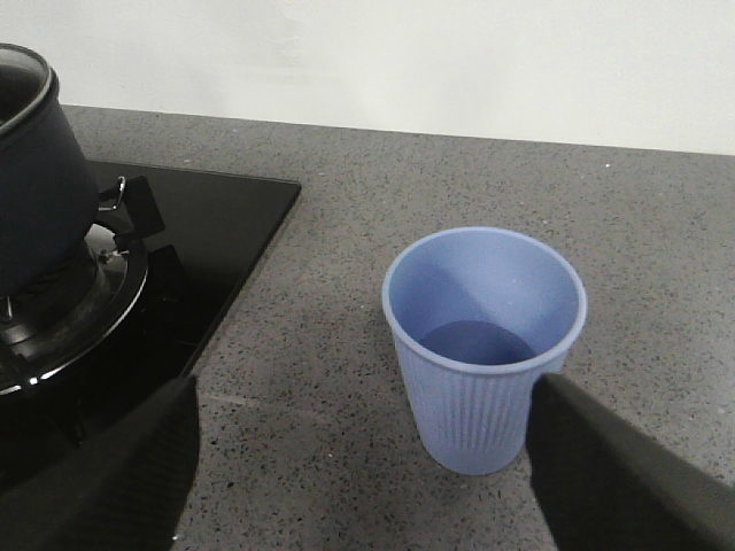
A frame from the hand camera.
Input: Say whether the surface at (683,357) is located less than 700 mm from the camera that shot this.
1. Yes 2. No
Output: 1. Yes
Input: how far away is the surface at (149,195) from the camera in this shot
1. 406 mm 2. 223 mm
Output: 1. 406 mm
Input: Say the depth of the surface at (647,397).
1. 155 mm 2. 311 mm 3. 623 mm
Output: 2. 311 mm
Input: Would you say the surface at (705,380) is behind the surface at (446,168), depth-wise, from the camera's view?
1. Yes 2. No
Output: 2. No
